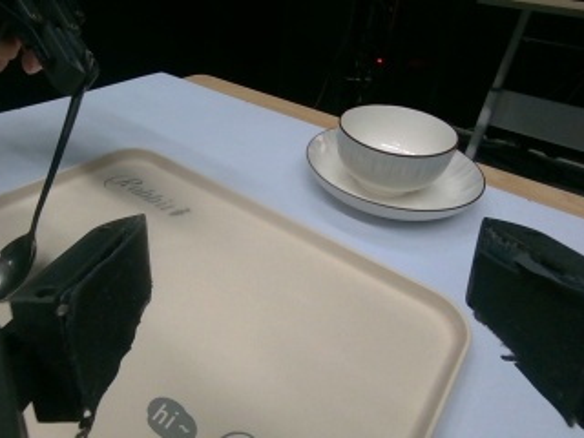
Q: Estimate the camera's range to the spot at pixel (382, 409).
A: approximately 22.9 centimetres
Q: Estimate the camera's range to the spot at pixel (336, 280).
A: approximately 31.0 centimetres
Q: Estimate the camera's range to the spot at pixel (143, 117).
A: approximately 52.8 centimetres
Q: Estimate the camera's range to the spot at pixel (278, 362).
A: approximately 24.7 centimetres
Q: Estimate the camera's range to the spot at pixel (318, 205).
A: approximately 39.7 centimetres
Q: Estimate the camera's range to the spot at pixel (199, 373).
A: approximately 23.5 centimetres
